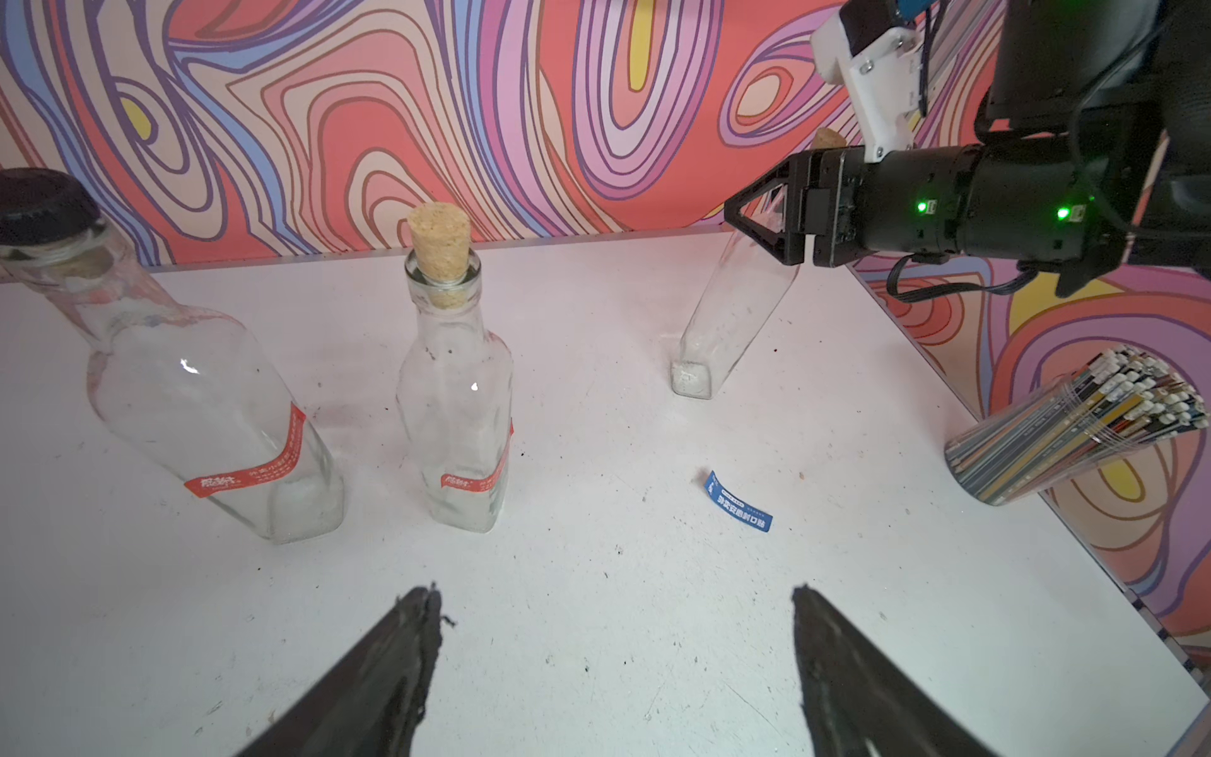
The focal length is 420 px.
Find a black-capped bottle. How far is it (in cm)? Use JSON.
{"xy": [197, 406], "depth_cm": 19.8}
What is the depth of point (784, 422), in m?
0.507
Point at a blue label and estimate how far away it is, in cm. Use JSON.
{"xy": [738, 510], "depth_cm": 43.0}
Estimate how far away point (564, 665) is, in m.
0.328
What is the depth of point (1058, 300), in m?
0.546
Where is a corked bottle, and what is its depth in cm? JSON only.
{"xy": [456, 394], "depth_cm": 21.4}
